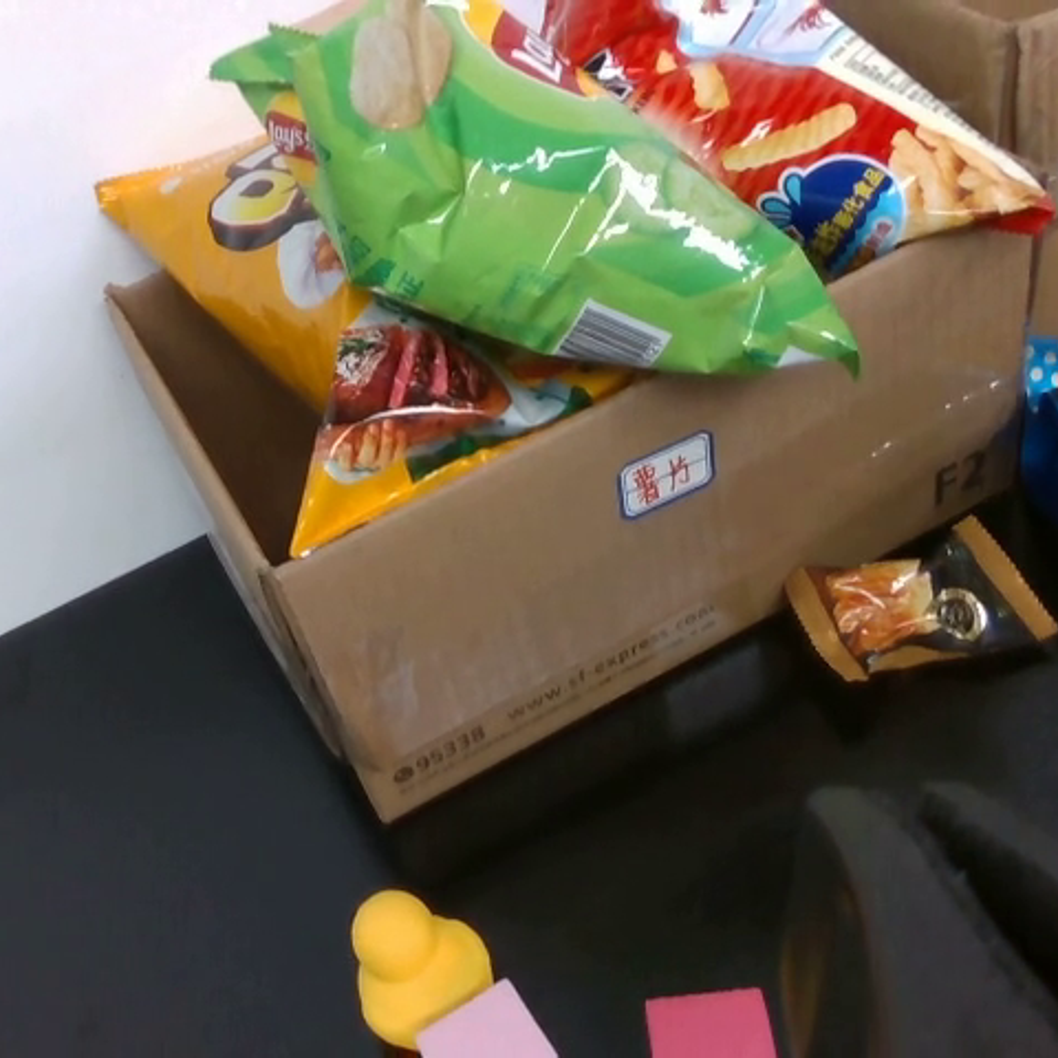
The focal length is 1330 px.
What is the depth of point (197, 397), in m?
0.595
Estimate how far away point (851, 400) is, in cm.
48.5
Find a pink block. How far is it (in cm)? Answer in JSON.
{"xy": [717, 1023], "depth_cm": 42.8}
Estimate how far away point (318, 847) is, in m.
0.524
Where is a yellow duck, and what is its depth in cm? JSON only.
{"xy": [422, 959], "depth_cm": 44.8}
